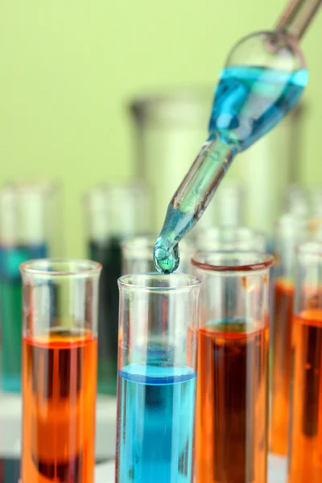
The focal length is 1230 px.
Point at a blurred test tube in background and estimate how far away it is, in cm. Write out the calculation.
Location: (105, 249)
Opposite edges: (102, 392), (118, 184)
Apparent span = sqrt((118 - 102)**2 + (392 - 184)**2) = 209 px
Real span ~ 6.6 cm
Distance = focal length * real span / apparent span = 1230 * 6.6 / 209 = 38.8 cm
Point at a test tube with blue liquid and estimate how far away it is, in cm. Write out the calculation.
Location: (157, 377)
Opposite edges: (154, 482), (160, 274)
Apparent span = sqrt((160 - 154)**2 + (482 - 274)**2) = 208 px
Real span ~ 4.0 cm
Distance = focal length * real span / apparent span = 1230 * 4.0 / 208 = 23.7 cm
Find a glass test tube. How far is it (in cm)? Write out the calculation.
Location: (284, 324)
Opposite edges: (277, 452), (289, 213)
Apparent span = sqrt((289 - 277)**2 + (452 - 213)**2) = 239 px
Real span ~ 6.1 cm
Distance = focal length * real span / apparent span = 1230 * 6.1 / 239 = 31.4 cm
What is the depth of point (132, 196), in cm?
39.4
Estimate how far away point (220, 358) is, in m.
0.25
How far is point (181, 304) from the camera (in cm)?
23.9
